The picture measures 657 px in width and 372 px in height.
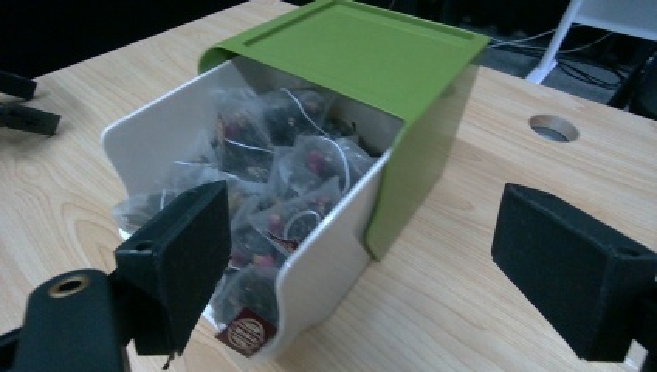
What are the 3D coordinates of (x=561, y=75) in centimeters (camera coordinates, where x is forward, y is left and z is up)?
(158.6, -110.9, 52.4)

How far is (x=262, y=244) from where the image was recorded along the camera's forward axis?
0.166m

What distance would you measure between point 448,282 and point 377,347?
0.234 feet

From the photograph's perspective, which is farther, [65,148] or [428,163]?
[65,148]

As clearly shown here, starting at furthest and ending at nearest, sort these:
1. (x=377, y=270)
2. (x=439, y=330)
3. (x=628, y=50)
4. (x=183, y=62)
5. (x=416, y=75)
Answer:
(x=628, y=50) → (x=183, y=62) → (x=377, y=270) → (x=439, y=330) → (x=416, y=75)

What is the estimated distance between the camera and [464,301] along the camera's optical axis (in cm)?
23.3

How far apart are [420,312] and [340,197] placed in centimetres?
11.4

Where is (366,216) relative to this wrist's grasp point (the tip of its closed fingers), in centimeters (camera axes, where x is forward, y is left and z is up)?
(6.6, -1.2, -1.0)

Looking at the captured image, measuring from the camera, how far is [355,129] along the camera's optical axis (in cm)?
22.7

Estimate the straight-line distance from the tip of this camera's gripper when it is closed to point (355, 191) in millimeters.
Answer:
36

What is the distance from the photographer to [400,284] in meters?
0.241

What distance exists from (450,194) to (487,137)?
10.2 centimetres

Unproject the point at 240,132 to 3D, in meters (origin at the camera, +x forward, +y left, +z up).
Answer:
(0.203, 0.052, 0.032)

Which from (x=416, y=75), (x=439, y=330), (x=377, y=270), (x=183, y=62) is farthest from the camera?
(x=183, y=62)

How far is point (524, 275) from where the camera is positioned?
0.081 m

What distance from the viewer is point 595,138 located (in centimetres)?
35.5

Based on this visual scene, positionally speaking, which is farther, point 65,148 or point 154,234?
point 65,148

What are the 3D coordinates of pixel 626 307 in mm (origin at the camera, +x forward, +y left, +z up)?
(61, -54, -22)

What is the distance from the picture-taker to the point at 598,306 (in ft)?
0.204

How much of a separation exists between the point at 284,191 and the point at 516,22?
215.7 cm

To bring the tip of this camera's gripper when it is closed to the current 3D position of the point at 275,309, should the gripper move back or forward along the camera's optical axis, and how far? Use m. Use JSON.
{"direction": "forward", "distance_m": 0.042}

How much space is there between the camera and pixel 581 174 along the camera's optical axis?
31.8 cm

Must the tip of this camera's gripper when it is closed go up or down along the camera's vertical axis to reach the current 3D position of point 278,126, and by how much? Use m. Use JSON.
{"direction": "up", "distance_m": 0.043}

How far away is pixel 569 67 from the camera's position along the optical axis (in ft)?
5.371

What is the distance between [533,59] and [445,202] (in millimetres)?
1833

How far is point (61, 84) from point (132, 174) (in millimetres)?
337

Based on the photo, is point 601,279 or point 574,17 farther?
point 574,17
